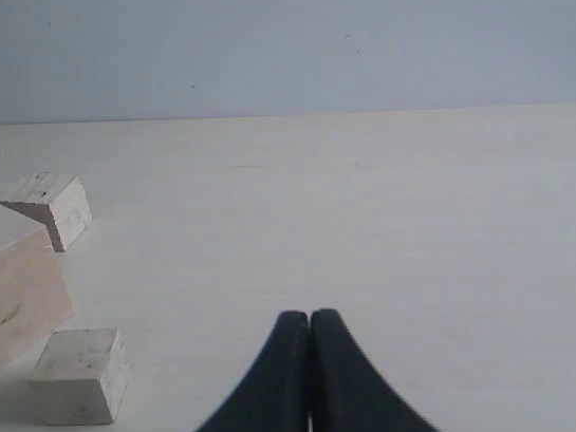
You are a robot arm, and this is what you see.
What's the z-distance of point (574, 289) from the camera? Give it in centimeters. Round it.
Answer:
39 cm
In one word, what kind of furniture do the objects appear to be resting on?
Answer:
Table
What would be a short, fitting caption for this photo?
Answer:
Robot gripper near pale wooden blocks
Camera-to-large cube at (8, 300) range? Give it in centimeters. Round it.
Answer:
34 cm
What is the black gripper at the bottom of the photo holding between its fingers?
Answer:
Nothing; its fingers are empty
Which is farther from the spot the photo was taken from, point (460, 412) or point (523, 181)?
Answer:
point (523, 181)
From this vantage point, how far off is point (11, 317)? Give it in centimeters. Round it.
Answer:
35 cm
